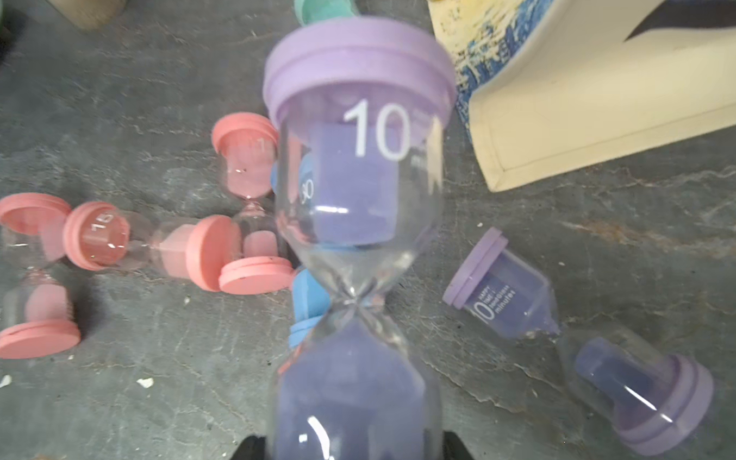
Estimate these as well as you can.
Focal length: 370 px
At what distance from the camera does the point at column 647, row 182 appear, in centimetres?
21.2cm

From the camera, how far is the point at column 162, row 183, in centimetres?
27.1cm

How far back from the lens is the point at column 598, row 245, in centimetres?
20.6cm

How far does the point at column 60, row 391 sit from the point at column 162, row 183, in centimetres?
15.0cm

